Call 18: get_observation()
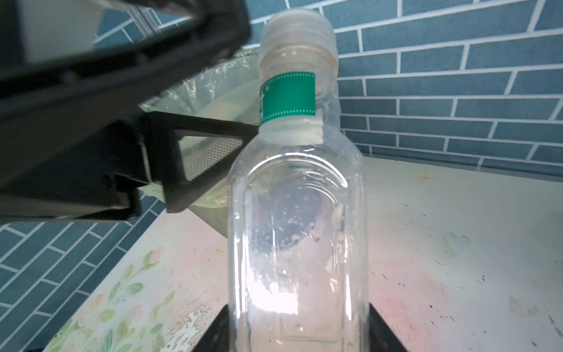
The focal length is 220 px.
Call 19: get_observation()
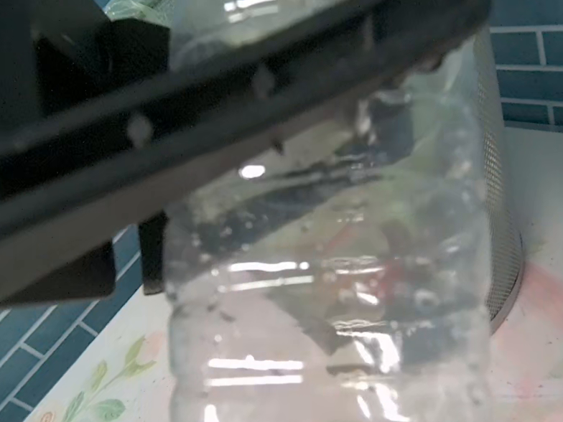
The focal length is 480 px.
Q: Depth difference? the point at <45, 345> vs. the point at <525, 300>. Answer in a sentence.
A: The depth offset of the point at <45, 345> relative to the point at <525, 300> is 306 millimetres.
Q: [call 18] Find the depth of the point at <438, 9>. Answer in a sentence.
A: From the lens, the point at <438, 9> is about 307 millimetres away.
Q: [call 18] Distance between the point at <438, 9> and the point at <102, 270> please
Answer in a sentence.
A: In the real scene, the point at <438, 9> and the point at <102, 270> are separated by 919 millimetres, point to point.
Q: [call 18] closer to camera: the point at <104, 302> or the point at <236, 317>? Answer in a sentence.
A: Checking the point at <104, 302> against the point at <236, 317>, the one with less depth is the point at <236, 317>.
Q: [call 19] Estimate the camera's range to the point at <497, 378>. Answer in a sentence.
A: The camera is separated from the point at <497, 378> by 353 millimetres.
